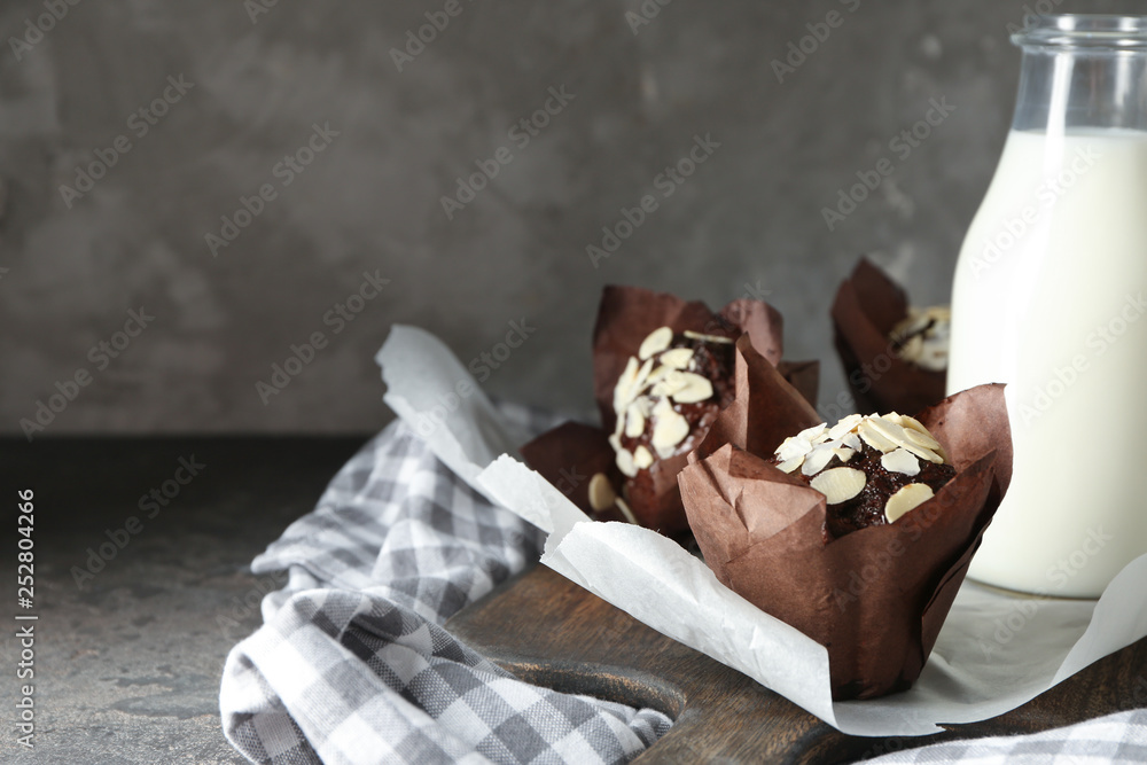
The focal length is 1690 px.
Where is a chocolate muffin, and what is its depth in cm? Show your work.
Location: (669, 403)
Endpoints: (595, 508), (703, 334)
Size in the image = √((703 − 595)² + (508 − 334)²) = 205 px
Real size ≈ 6.6 cm
Depth = focal length × real size / size in the image = 1690 × 6.6 / 205 = 54.4 cm
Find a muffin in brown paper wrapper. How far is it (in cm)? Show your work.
Location: (852, 569)
Endpoints: (691, 466), (962, 579)
Size in the image = √((962 − 691)² + (579 − 466)²) = 294 px
Real size ≈ 7.5 cm
Depth = focal length × real size / size in the image = 1690 × 7.5 / 294 = 43.1 cm
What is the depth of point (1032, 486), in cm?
50.9
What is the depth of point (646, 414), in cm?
54.1
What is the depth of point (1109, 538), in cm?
50.7
